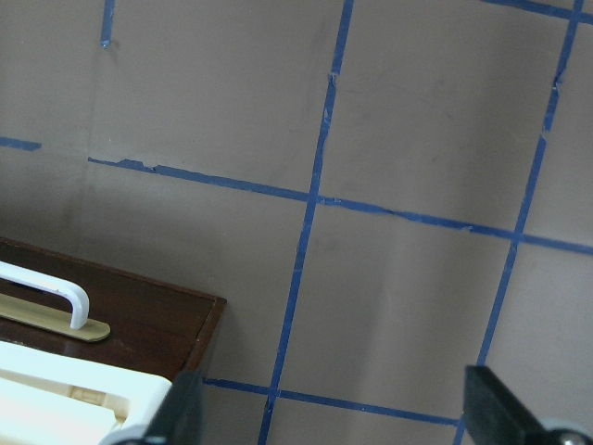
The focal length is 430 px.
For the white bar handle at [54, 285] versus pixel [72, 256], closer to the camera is the white bar handle at [54, 285].
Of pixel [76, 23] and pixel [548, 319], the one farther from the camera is pixel [548, 319].
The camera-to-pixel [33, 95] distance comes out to 45.6 centimetres.
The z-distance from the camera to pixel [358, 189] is 47.9 centimetres.
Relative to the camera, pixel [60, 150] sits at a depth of 46.7 centimetres.
